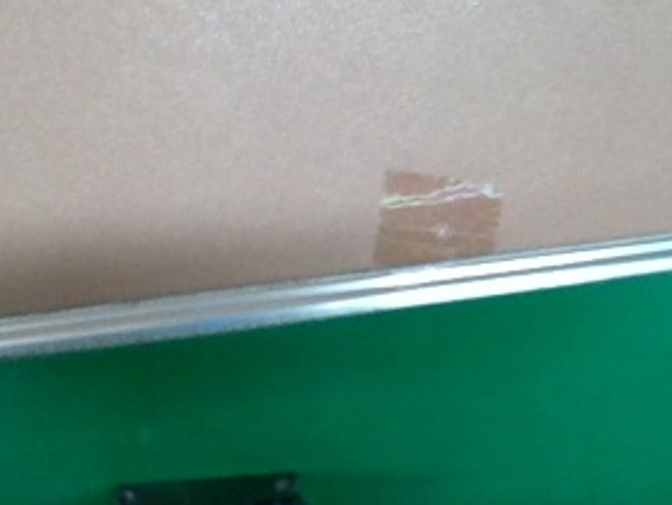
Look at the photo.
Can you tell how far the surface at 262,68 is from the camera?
around 22.0 centimetres
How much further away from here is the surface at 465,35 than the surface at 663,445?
around 5.4 centimetres
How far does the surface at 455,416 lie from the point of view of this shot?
around 16.5 centimetres
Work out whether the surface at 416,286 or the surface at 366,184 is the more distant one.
the surface at 366,184
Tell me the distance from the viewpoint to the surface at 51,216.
around 21.9 centimetres
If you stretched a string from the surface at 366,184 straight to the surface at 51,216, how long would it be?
around 7.5 centimetres
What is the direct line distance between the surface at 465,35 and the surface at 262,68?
around 4.8 centimetres
